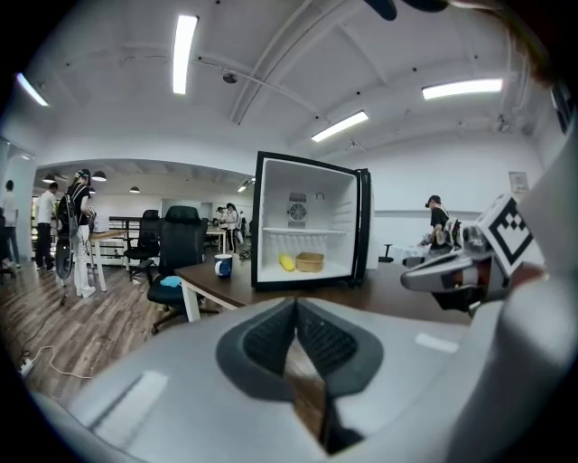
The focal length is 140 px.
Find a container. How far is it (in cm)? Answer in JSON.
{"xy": [311, 263], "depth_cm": 52.2}
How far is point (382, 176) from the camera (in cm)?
297.8
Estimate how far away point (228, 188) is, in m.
4.49
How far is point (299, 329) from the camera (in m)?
0.10
